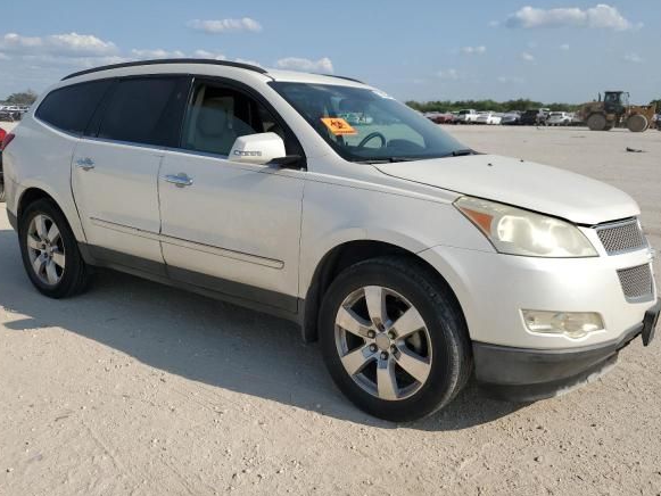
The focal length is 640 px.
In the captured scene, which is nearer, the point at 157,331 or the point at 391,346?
the point at 391,346

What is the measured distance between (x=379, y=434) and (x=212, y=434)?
0.82 metres

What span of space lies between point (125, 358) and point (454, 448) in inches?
82.9

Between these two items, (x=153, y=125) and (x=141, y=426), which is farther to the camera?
(x=153, y=125)

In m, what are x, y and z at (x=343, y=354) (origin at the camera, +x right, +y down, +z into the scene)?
(0.07, 0.56, 3.41)

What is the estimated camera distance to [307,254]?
11.5 ft

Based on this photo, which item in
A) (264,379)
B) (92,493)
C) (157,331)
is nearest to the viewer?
(92,493)

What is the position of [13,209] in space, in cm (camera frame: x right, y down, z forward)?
(-269, -32, 545)

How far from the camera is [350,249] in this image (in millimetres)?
3502

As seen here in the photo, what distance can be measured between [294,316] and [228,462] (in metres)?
1.03

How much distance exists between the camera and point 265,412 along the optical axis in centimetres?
336

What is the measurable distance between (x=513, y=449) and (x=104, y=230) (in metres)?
3.16

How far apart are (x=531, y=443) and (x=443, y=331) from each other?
72 cm

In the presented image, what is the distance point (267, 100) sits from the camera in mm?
3810

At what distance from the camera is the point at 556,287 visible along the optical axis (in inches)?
112

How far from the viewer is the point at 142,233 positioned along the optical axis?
436cm

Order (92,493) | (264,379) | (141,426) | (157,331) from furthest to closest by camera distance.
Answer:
(157,331)
(264,379)
(141,426)
(92,493)

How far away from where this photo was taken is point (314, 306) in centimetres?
360

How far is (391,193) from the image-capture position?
320 cm

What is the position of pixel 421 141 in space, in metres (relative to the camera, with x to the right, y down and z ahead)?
(0.59, -0.69, 4.16)

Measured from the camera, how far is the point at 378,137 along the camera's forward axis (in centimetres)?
392

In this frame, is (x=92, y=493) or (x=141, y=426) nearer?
(x=92, y=493)

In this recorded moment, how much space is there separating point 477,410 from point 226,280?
1657 millimetres
